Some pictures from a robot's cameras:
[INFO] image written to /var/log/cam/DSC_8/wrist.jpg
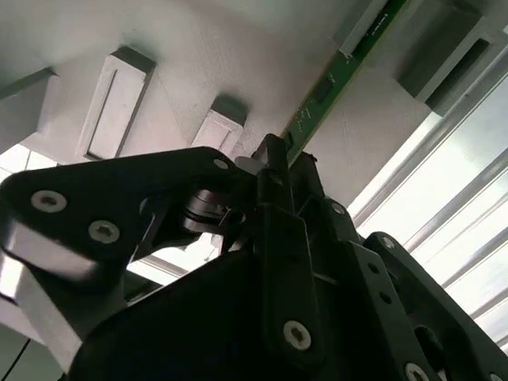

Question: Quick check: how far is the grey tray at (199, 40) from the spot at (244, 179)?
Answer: approx 7.3 centimeters

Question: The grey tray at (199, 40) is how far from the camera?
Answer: It's 15.2 centimeters away.

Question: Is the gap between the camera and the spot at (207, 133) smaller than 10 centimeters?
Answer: no

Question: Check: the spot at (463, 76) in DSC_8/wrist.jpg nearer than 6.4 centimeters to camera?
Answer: no

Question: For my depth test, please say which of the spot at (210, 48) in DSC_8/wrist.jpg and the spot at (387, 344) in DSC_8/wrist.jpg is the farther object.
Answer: My answer is the spot at (210, 48) in DSC_8/wrist.jpg.

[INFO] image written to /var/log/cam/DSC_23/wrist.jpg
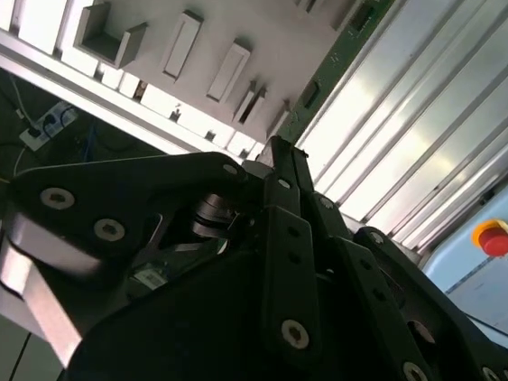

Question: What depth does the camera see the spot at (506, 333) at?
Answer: I'd say 45.7 centimeters.

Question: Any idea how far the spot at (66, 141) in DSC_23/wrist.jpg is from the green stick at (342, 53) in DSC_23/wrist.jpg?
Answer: I get 134.8 centimeters.

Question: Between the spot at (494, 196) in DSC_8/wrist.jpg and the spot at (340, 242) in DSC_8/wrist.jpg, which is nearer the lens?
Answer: That would be the spot at (340, 242) in DSC_8/wrist.jpg.

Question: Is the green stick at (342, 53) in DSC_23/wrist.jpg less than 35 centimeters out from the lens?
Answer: yes

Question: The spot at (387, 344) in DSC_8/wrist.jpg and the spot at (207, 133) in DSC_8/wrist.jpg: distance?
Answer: The distance is about 12.0 centimeters.

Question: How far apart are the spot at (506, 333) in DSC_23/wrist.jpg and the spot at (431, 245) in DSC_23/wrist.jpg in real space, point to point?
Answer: I'd say 17.0 centimeters.

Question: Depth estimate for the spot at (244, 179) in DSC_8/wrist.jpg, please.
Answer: It's 11.7 centimeters away.

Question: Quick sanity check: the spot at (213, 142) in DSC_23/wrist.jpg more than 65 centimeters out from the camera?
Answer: no

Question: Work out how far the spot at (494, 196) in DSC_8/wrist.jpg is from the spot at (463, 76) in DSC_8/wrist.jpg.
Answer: They're about 9.3 centimeters apart.

